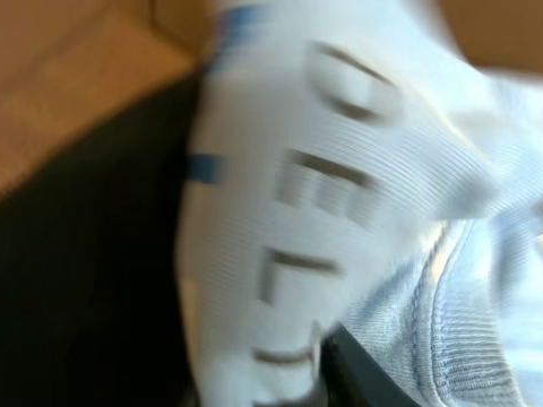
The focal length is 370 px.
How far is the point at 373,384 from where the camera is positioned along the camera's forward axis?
0.199 feet

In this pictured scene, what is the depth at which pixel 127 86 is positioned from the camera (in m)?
0.311

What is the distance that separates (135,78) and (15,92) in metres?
0.089

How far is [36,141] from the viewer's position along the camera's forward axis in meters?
0.276

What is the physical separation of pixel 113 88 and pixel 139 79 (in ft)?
0.077

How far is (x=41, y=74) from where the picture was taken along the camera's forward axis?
11.23 inches

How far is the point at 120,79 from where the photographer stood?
31.2 cm

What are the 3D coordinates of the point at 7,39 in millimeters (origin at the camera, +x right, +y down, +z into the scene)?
(-177, -110, 246)

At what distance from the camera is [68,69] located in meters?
0.301

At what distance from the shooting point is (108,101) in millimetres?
302

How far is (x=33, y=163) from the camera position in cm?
26.9

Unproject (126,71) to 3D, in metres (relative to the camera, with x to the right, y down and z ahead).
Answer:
(-0.125, -0.113, 0.316)

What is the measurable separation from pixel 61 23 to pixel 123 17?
0.235 feet

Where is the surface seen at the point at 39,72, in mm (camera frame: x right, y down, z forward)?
(-179, -101, 283)

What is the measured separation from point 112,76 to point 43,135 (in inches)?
2.96

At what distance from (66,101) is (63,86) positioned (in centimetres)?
1.4

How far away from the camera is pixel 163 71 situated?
326 mm

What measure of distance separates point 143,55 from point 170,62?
24 mm
